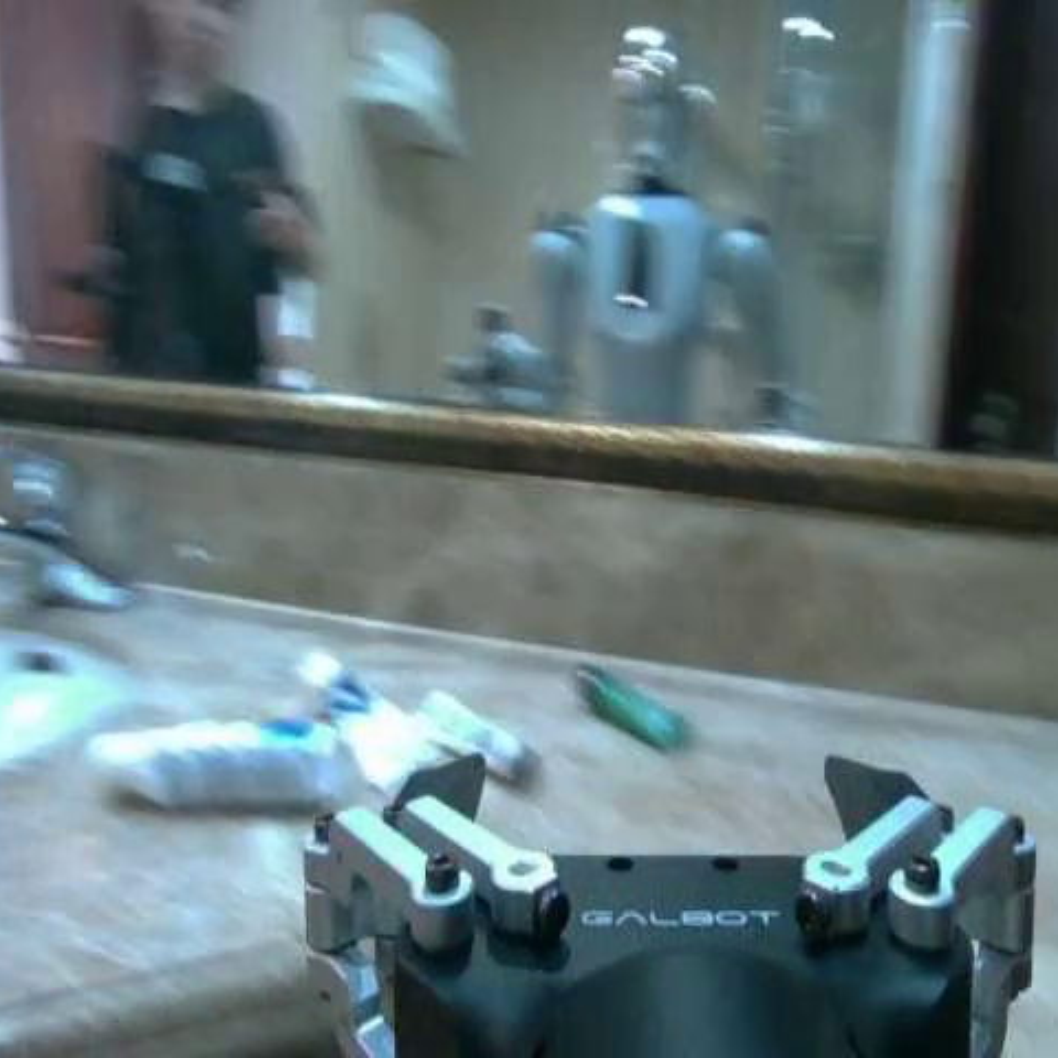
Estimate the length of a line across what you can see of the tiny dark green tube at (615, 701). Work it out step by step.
True span ≈ 10.8 cm
Opposite edges: (573, 678), (687, 741)
Apparent span = √((687 - 573)² + (741 - 678)²) = 130 px
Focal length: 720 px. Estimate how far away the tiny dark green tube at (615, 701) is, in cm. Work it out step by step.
Depth = focal length · true span / apparent span = 720 · 10.8 / 130 = 59.8 cm
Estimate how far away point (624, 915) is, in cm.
12.1
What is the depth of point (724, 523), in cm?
68.4
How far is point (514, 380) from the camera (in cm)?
149.4
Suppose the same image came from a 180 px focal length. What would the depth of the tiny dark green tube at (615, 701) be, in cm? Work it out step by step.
Depth = focal length · true span / apparent span = 180 · 10.8 / 130 = 15.0 cm
